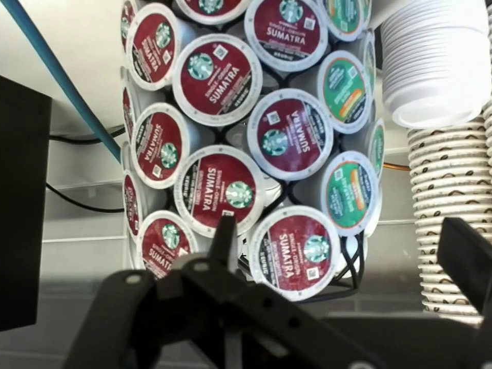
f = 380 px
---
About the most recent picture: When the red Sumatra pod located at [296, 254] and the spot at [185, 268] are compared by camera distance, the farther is the red Sumatra pod located at [296, 254].
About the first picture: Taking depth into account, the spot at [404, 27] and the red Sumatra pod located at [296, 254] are 0.24m apart.
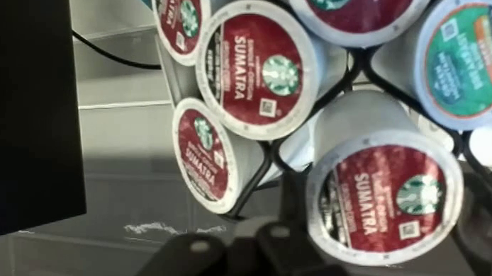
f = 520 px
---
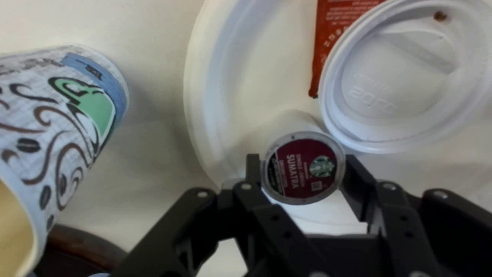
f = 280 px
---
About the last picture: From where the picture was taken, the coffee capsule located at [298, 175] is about 0.16m away.
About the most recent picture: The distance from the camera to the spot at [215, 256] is 0.26m.
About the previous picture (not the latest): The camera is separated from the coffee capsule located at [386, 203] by 0.15m.
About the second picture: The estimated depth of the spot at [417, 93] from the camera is 0.16m.
